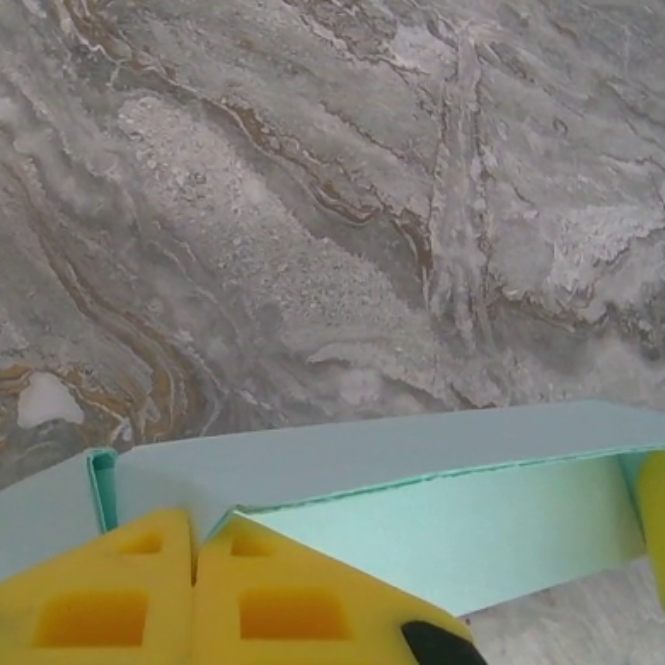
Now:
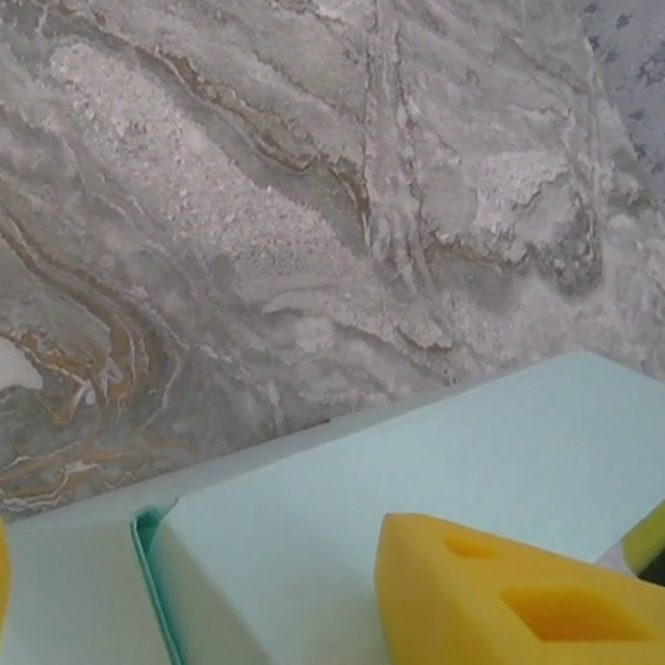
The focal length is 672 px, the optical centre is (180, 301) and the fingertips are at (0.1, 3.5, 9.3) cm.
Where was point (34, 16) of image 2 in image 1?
[107, 71]
